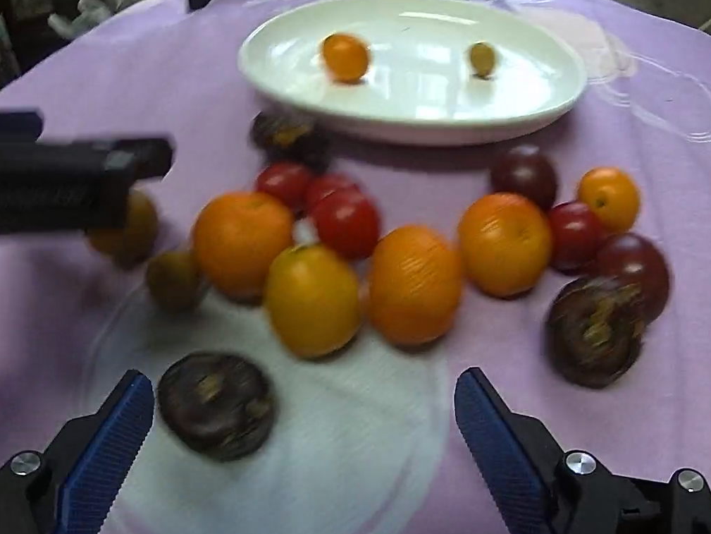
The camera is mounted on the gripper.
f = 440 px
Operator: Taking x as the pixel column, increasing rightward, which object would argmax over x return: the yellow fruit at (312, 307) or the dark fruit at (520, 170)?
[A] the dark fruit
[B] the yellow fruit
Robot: [A] the dark fruit
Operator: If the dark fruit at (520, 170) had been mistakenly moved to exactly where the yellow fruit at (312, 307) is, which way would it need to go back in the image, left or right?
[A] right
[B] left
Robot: [A] right
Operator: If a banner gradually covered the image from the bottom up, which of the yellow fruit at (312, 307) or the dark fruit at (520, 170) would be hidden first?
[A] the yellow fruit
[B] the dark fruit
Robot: [A] the yellow fruit
